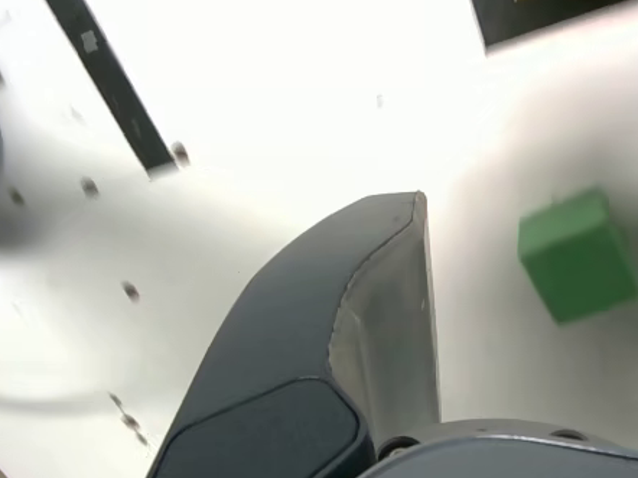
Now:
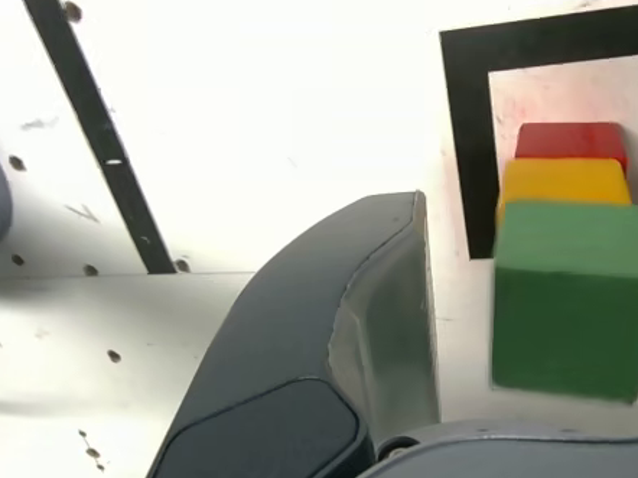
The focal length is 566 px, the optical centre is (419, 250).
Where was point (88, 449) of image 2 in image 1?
[124, 418]
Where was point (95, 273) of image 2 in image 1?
[95, 190]
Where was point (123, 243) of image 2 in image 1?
[117, 145]
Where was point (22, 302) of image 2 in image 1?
[29, 250]
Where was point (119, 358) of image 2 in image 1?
[137, 296]
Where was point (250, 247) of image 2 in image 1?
[248, 113]
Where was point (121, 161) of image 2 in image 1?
[99, 41]
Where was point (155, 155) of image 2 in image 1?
[132, 23]
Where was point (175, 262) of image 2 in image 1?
[171, 149]
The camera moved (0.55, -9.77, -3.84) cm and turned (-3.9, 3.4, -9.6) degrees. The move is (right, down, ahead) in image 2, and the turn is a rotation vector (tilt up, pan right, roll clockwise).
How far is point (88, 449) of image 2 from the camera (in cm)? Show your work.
In image 1: (124, 418)
Lens distortion: small
Corrected for the turn = (124, 418) rotated by (3.9, -3.4, 9.6) degrees = (63, 327)
Disparity in y = 327 - 449 = -122 px
Pixels from centre = 327 - 250 = 77 px
Depth = (focal length · move down - pixels from centre · move ahead) / disparity = (566 · (-9.77) - 77 · (-3.84)) / (-122) = (-5529.82 - (-295.68)) / (-122) = -5234.14 / (-122) = 42.9 cm
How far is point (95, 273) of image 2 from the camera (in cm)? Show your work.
In image 1: (95, 190)
Lens distortion: small
Corrected for the turn = (95, 190) rotated by (3.9, -3.4, 9.6) degrees = (63, 89)
Disparity in y = 89 - 273 = -184 px
Pixels from centre = 89 - 250 = -161 px
Depth = (focal length · move down - pixels from centre · move ahead) / disparity = (566 · (-9.77) - (-161) · (-3.84)) / (-184) = (-5529.82 - 618.24) / (-184) = -6148.06 / (-184) = 33.4 cm
